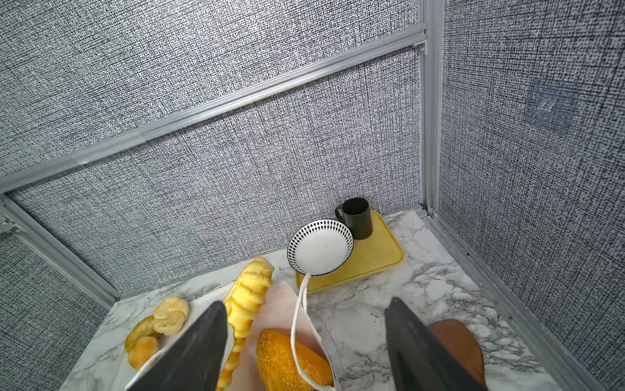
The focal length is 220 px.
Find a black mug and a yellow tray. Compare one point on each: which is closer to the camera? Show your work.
Black mug: pixel (352, 205), depth ≈ 71.3 cm
Yellow tray: pixel (376, 253), depth ≈ 64.0 cm
Comparison: 64.0 < 71.3
Closer: yellow tray
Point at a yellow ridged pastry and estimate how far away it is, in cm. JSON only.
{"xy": [244, 300], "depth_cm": 28.2}
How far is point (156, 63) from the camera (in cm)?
50.6
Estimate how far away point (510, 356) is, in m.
0.390
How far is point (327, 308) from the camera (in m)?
0.557
